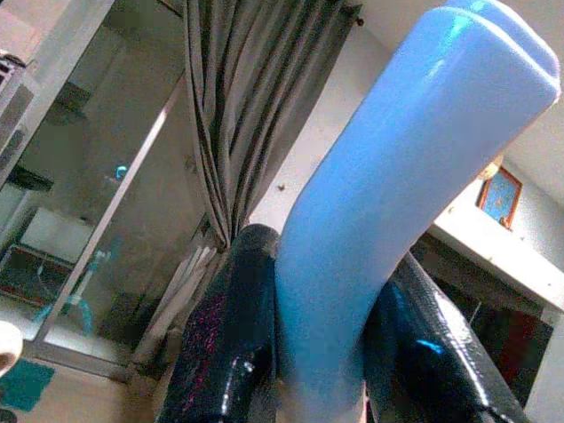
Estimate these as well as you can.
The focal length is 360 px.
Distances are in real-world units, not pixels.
line length pixel (282,259) to pixel (335,167): 0.020 m.
pixel (335,167) distance from lens: 0.062 m.
depth reading for pixel (282,259): 0.068 m.
sensor-to-pixel (391,222) distance: 0.060 m.
sensor-to-pixel (337,158) distance: 0.062 m.
lens-to-pixel (312,302) distance: 0.065 m.
pixel (481,122) distance from viewpoint: 0.057 m.
